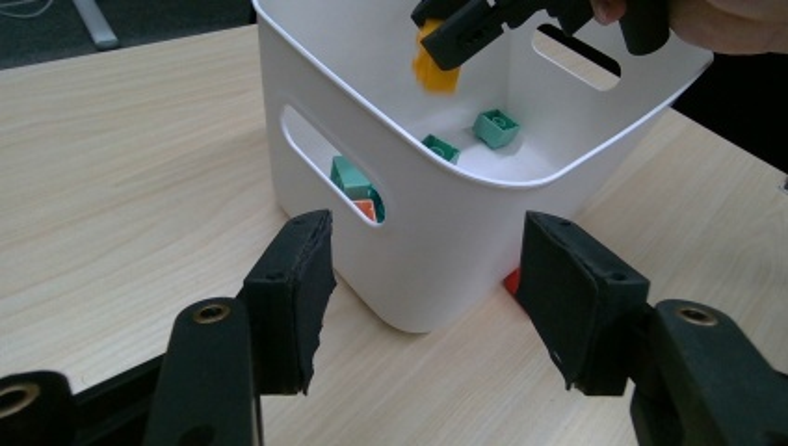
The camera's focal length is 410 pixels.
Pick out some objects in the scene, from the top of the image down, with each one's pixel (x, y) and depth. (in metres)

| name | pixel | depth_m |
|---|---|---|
| green block | [495, 129] | 0.372 |
| green block | [446, 151] | 0.341 |
| white plastic bin | [458, 175] | 0.140 |
| green block | [348, 179] | 0.286 |
| orange block | [367, 207] | 0.282 |
| orange block | [512, 283] | 0.291 |

